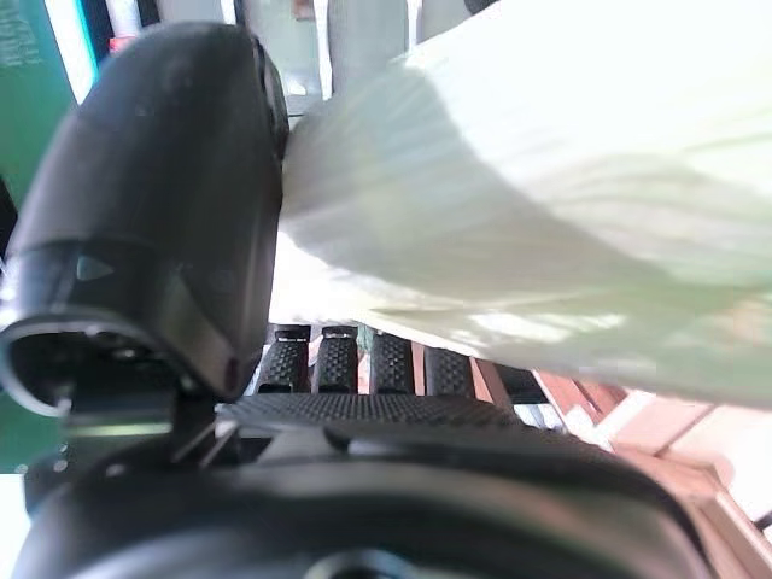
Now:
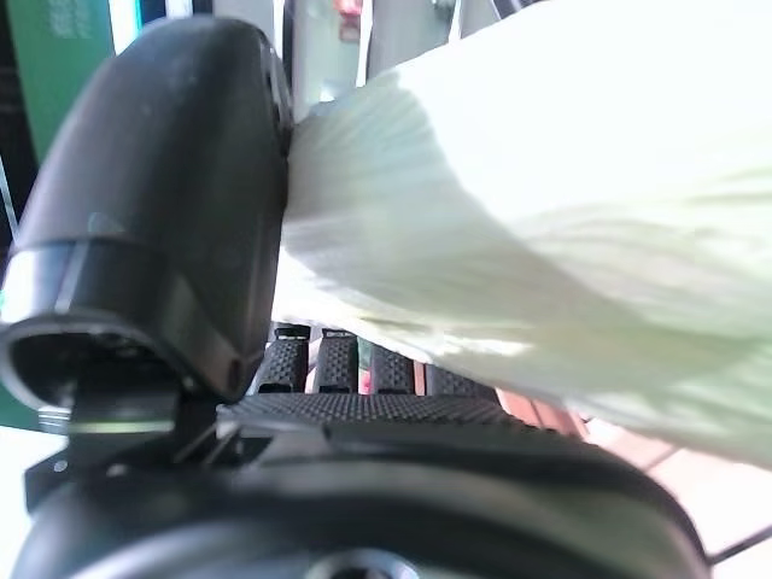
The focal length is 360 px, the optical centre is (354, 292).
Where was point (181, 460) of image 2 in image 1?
on the gripper
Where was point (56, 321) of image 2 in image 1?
on the gripper
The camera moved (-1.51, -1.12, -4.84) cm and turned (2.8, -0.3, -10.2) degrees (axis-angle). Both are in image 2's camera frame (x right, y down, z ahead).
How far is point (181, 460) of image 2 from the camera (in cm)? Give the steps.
Match in image 1: it moves with the camera, so can't triangulate
Estimated depth ≈ 4.9 cm
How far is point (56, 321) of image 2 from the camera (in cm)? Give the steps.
Match in image 1: it moves with the camera, so can't triangulate
Estimated depth ≈ 4.5 cm
